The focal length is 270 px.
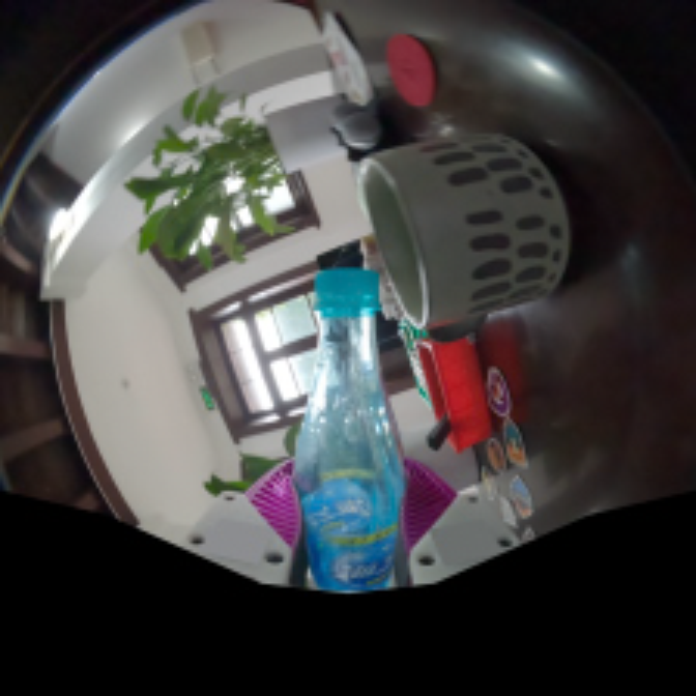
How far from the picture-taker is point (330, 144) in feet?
1.35

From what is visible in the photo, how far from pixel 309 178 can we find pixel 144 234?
3.08 metres

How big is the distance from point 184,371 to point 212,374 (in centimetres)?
48.1

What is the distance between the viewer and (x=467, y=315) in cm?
12.0

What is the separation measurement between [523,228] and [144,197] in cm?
62.4

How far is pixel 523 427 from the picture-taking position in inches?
8.41

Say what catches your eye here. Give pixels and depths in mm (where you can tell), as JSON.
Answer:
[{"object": "dark-framed window", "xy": [262, 343]}, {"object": "white slotted cup", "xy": [476, 225], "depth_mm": 85}, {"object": "leafy green plant", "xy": [212, 181], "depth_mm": 442}, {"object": "red container", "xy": [455, 386], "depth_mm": 287}]

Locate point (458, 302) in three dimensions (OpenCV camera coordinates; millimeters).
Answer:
(46, -18, 107)

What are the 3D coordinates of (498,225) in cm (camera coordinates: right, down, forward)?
(5.7, -4.6, 8.4)

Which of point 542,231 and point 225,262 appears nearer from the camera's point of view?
point 542,231

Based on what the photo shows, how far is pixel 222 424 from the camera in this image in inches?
136.18

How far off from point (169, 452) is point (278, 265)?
8.740ft

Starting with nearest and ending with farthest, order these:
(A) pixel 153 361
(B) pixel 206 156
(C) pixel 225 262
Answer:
(B) pixel 206 156, (A) pixel 153 361, (C) pixel 225 262

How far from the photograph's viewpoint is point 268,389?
3.74 metres

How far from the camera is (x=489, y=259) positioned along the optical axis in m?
0.09

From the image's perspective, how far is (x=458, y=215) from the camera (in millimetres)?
84

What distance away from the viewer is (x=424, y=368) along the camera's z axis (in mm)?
371

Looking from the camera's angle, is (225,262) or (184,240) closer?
(184,240)
